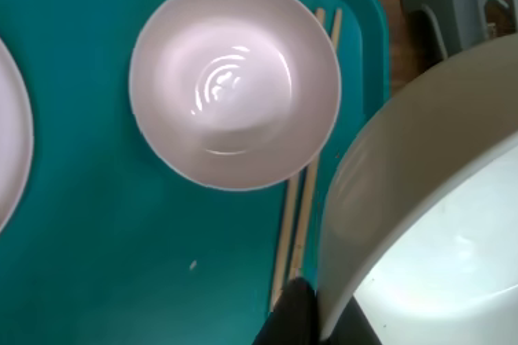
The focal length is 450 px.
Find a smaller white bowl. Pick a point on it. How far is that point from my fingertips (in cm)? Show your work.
Where the fingertips would meet: pixel (314, 301), depth ~ 9.5 cm
Smaller white bowl: pixel (237, 79), depth ~ 29.4 cm
Forward = object depth - fingertip depth = 29.4 - 9.5 = 19.9 cm
Right of the fingertips ~ -5.3 cm
Down from the fingertips ~ -7.6 cm
Straight-line distance = sqrt(forward**2 + right**2 + down**2) = sqrt(19.9**2 + (-5.3)**2 + (-7.6)**2) = 22.0 cm
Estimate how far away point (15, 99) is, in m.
0.245
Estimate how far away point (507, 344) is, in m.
0.137
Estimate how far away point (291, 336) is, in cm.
6.8
